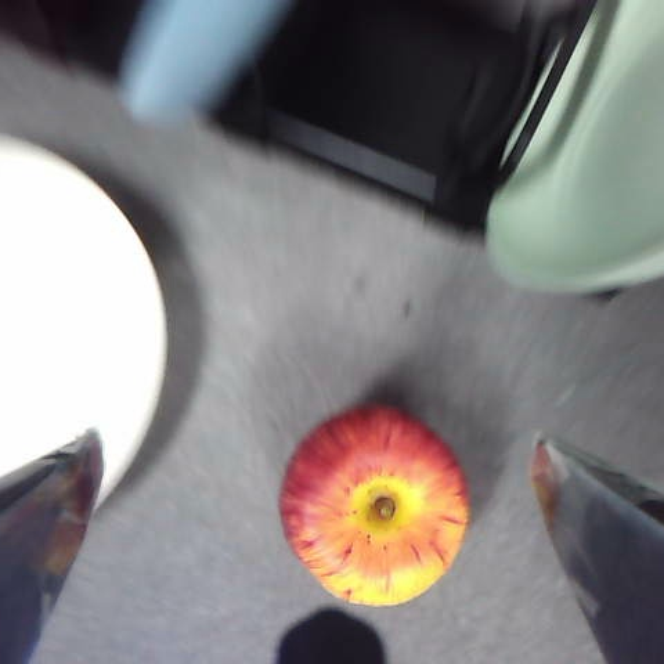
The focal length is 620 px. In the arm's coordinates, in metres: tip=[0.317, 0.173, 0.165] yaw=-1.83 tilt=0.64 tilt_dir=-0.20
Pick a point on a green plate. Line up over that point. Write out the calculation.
Green plate: at (621, 166)
Where the gripper would land: (328, 470)
Error right in the picture ~ 0.105 m
Error up in the picture ~ 0.107 m
Picture right, in the arm's axes = (cos(yaw), sin(yaw)) = (cos(-1.83), sin(-1.83)) = (-0.256, -0.967)
Picture up, in the arm's axes = (-sin(yaw), cos(yaw)) = (0.967, -0.256)
Move = error right * picture right + error up * picture up = 0.105 * (-0.256, -0.967) + 0.107 * (0.967, -0.256) = (0.077, -0.129) m
Target = tip + move = (0.317, 0.173) + (0.077, -0.129) = (0.394, 0.044) m
Distance to move = sqrt(0.077**2 + (-0.129)**2) = 0.150 m
Lined up before moving (within 0.02 m)? 0.150 >= 0.02, so no
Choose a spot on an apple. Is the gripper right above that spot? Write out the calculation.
Apple: at (375, 505)
Where the gripper would land: (328, 470)
Error right in the picture ~ 0.017 m
Error up in the picture ~ -0.012 m
Picture right, in the arm's axes = (cos(yaw), sin(yaw)) = (cos(-1.83), sin(-1.83)) = (-0.256, -0.967)
Picture up, in the arm's axes = (-sin(yaw), cos(yaw)) = (0.967, -0.256)
Move = error right * picture right + error up * picture up = 0.017 * (-0.256, -0.967) + (-0.012) * (0.967, -0.256) = (-0.016, -0.013) m
Target = tip + move = (0.317, 0.173) + (-0.016, -0.013) = (0.301, 0.160) m
Distance to move = sqrt((-0.016)**2 + (-0.013)**2) = 0.021 m
Lined up (within 0.02 m)? 0.021 >= 0.02, so no
